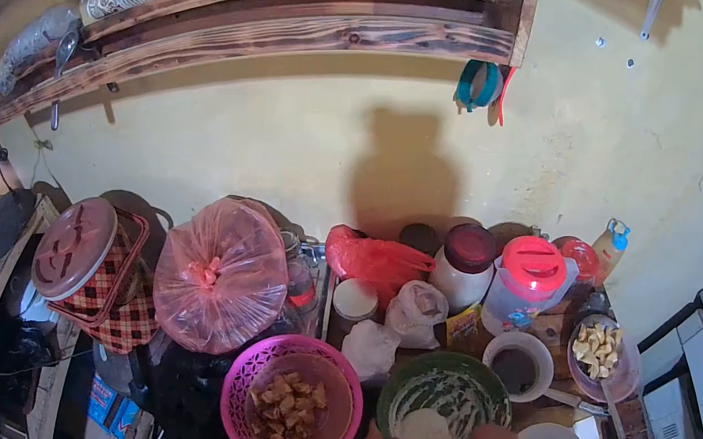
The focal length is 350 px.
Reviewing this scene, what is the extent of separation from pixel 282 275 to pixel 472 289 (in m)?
0.386

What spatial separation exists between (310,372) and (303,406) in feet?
0.232

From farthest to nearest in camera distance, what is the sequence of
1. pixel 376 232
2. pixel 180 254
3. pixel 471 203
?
pixel 376 232
pixel 471 203
pixel 180 254

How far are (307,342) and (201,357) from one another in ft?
0.702

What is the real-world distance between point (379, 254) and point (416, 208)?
0.168m

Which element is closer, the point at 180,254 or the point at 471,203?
the point at 180,254

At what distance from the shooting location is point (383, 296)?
2.273 ft

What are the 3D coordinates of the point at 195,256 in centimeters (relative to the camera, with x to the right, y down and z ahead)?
(-30.7, 6.7, 62.8)

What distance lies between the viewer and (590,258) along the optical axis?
2.227 ft

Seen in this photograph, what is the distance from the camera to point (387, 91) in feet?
1.844

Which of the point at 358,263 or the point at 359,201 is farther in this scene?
the point at 359,201

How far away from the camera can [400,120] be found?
0.605 meters

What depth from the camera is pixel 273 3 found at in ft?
1.476

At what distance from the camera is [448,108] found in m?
0.567

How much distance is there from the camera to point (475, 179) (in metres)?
0.678

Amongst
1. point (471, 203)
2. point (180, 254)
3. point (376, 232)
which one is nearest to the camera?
point (180, 254)

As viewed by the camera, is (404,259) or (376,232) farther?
(376,232)

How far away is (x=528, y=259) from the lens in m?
0.557

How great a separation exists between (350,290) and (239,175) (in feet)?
1.154

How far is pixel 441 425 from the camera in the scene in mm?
569

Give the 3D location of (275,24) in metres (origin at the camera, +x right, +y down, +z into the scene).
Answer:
(-0.084, -0.200, 0.311)

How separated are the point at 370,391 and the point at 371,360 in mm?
63

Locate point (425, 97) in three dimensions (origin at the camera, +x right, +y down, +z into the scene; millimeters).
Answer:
(120, -209, 558)
